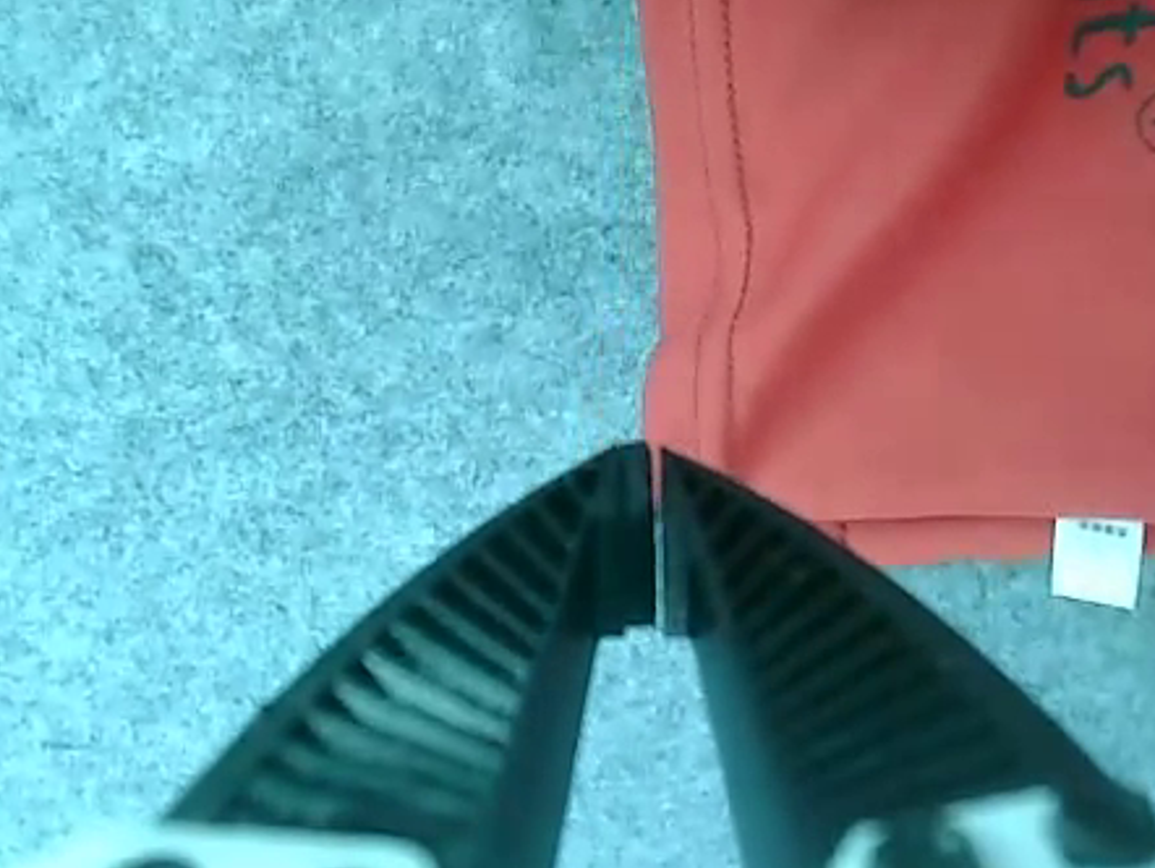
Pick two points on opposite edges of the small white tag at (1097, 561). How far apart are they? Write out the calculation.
Real size ≈ 1.6 cm
Edges: (1054, 558), (1140, 565)
Size in pixels = √((1140 − 1054)² + (565 − 558)²) = 86 px
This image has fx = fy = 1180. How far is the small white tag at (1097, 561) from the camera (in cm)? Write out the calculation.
Depth = focal length × real size ÷ size in pixels = 1180 × 1.6 ÷ 86 = 22.0 cm
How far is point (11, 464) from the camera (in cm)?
27.1
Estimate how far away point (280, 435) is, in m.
0.257
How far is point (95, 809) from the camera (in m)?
0.289
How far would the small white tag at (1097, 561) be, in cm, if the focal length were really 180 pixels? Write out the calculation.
Depth = focal length × real size ÷ size in pixels = 180 × 1.6 ÷ 86 = 3.3 cm
